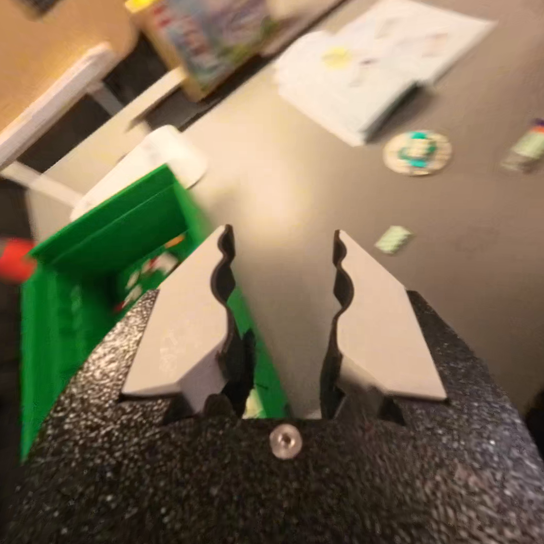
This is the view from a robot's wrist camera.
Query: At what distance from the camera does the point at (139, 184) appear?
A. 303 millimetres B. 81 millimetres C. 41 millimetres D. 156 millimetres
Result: A
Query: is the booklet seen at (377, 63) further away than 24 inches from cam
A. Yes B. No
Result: B
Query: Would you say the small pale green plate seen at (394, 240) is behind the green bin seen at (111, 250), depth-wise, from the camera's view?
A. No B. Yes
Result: A
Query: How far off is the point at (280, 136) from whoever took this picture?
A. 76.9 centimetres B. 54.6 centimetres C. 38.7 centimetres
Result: C
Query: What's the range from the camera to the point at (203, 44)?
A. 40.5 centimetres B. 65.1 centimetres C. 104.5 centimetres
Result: A
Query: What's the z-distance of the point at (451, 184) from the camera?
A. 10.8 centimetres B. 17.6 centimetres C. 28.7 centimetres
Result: C
